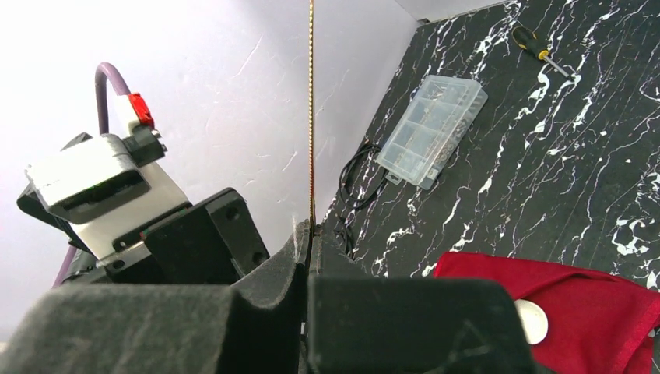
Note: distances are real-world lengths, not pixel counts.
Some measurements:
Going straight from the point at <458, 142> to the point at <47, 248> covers 753 millimeters.
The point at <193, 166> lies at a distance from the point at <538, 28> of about 673 millimeters.
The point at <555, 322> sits 359 millimeters from the camera.
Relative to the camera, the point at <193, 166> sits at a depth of 684 millimeters.
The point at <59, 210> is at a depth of 159 millimeters.
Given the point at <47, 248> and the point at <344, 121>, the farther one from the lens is the point at <344, 121>.
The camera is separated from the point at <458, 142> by 588 millimeters.
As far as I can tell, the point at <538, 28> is 551 millimeters from the camera.
